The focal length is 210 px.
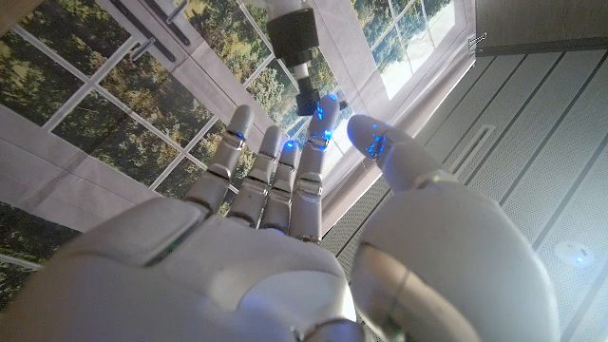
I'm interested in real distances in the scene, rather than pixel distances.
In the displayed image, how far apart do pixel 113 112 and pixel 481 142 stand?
185.1 cm

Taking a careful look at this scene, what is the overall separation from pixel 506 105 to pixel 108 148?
209.9 centimetres

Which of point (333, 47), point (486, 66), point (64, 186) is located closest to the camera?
point (64, 186)

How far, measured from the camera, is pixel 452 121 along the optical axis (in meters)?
1.63

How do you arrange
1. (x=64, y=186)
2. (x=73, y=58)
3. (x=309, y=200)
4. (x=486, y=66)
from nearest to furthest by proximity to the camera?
(x=309, y=200) < (x=73, y=58) < (x=64, y=186) < (x=486, y=66)

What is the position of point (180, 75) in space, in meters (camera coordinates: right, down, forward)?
(-0.281, -0.210, 0.468)

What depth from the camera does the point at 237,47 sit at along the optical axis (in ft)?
1.65

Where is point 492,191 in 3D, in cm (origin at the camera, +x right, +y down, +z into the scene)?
(107.0, 6.8, 123.0)

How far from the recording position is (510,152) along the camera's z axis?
1.29m

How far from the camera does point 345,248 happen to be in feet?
4.86

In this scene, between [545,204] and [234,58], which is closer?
[234,58]

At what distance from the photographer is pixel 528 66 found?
1542 millimetres

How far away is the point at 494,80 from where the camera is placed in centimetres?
162.7

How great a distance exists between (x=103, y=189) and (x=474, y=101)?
7.075ft

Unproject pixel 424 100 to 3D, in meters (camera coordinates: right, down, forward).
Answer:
(0.485, -0.302, 0.885)

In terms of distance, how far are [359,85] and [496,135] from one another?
4.154 feet

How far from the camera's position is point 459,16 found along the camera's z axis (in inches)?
32.31

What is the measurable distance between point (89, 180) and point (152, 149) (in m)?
0.13

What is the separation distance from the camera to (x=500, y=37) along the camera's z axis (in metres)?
1.77

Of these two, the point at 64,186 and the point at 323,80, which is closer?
the point at 64,186

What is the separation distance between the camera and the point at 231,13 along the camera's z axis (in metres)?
0.48

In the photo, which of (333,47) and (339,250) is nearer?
(333,47)

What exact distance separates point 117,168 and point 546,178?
70.53 inches
